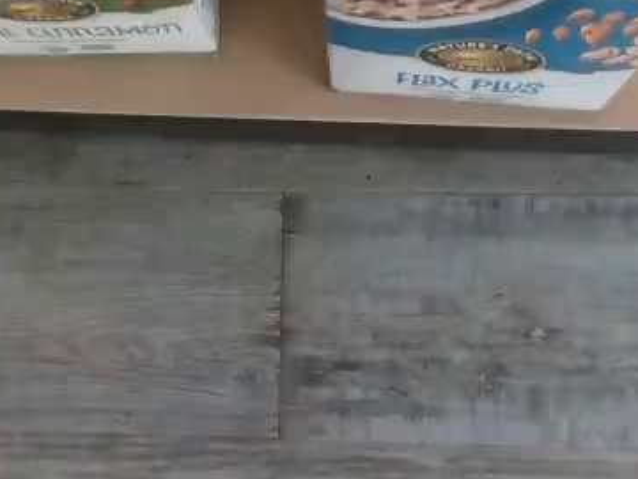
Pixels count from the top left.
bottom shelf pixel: x=259, y=75
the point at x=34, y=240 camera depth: 0.589 m
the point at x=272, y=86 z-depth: 0.508 m
